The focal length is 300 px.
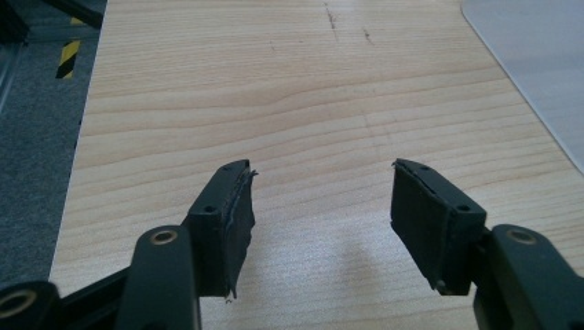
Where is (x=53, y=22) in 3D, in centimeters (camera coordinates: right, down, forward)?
(-88.6, -52.9, 109.9)

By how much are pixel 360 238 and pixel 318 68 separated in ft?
0.350

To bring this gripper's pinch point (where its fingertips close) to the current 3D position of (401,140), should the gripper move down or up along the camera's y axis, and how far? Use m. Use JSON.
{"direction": "up", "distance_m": 0.020}

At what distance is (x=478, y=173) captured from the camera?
14.8 centimetres

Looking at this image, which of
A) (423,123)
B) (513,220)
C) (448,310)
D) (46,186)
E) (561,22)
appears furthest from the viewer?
(46,186)

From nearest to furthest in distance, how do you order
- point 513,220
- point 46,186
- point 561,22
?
point 513,220
point 561,22
point 46,186

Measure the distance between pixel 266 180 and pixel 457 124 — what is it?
0.361ft

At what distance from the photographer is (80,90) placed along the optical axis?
3.074ft

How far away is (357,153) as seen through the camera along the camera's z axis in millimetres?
152

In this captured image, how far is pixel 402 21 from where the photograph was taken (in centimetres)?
21.0

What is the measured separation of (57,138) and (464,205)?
1057 mm

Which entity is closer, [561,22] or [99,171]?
[99,171]

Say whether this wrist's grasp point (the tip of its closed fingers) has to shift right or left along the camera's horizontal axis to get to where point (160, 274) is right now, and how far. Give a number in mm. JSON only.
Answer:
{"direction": "left", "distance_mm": 35}

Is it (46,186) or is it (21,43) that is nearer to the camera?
(46,186)

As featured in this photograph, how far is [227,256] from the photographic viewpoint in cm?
7.3

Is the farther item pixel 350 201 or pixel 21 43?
pixel 21 43

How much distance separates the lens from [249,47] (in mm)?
190

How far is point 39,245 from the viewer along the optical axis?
0.699 metres

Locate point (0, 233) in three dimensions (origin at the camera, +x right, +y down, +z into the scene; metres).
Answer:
(-0.697, 0.162, 0.711)

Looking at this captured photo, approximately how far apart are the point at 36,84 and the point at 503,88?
1.231m

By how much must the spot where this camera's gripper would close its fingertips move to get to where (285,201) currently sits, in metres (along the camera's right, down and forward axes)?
(-0.013, 0.009, 0.024)

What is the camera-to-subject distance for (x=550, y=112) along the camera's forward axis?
17.0 cm

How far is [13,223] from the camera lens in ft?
2.376

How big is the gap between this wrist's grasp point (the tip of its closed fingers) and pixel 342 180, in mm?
34

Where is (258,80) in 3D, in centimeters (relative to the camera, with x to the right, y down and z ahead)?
(-2.0, -5.0, 17.6)

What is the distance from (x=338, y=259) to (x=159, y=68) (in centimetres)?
14.9
